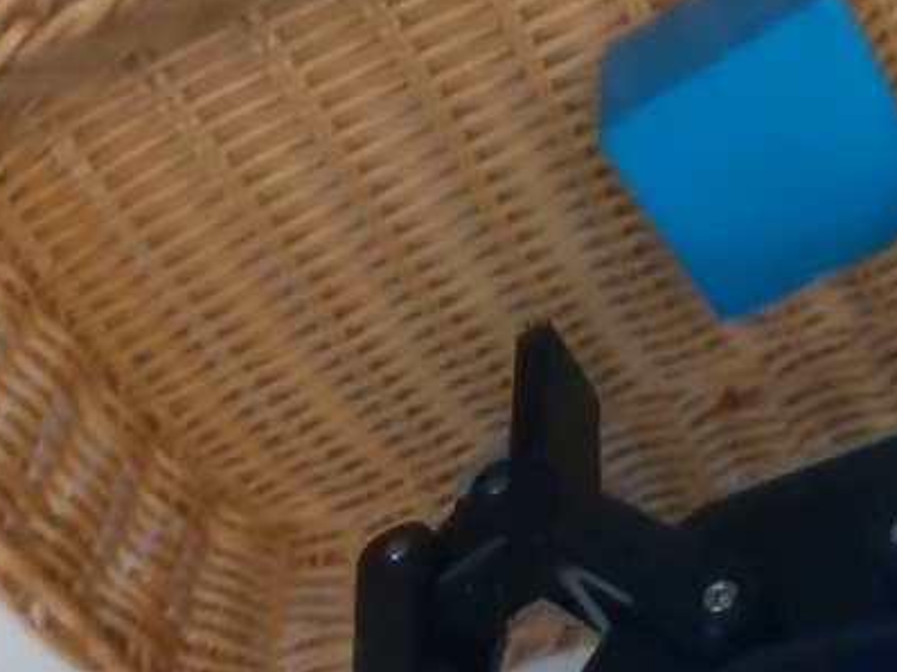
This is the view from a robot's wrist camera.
Query: What's the depth of the blue cube in this frame (cm)? A rough figure will do.
Result: 25 cm.
Query: Does the blue cube measure less than 3.3 cm from side to side? Yes or no?
Result: No.
